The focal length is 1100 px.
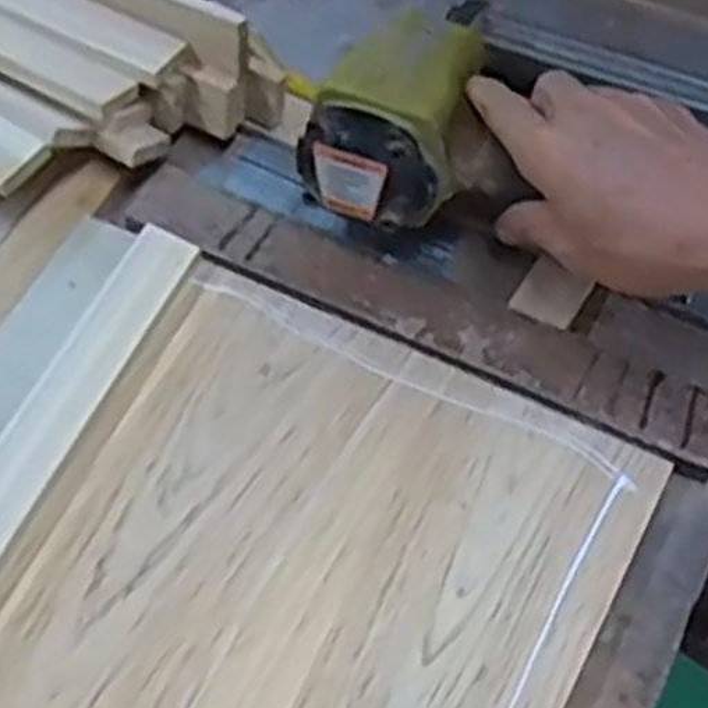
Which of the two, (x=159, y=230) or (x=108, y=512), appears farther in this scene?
(x=159, y=230)

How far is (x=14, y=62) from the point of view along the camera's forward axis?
51.0 cm

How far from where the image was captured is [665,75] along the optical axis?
1.714 feet

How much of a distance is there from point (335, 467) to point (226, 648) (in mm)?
81

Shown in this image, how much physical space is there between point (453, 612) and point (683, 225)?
0.550ft

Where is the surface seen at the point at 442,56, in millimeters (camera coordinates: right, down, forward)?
(39, -131, 477)

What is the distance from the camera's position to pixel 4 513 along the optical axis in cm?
43.7

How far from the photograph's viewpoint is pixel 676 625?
42.5 centimetres

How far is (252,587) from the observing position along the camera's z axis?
42.4cm

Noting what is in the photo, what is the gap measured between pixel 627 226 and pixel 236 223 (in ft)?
0.61

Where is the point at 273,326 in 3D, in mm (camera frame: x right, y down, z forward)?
(-34, -12, 479)

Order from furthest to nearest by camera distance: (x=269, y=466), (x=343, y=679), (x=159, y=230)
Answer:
(x=159, y=230)
(x=269, y=466)
(x=343, y=679)

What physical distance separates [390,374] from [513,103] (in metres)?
0.12

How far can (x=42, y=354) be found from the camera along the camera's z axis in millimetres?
466

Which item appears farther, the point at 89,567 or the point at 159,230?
the point at 159,230

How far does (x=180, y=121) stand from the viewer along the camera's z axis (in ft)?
1.73

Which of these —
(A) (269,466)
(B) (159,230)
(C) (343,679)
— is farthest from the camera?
(B) (159,230)

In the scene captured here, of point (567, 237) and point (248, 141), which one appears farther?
point (248, 141)

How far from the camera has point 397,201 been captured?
461mm

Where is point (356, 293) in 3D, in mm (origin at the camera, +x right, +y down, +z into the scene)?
(2, -27, 479)

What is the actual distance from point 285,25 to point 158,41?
9.8 centimetres

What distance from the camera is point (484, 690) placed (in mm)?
404

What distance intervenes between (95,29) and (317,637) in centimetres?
29.4
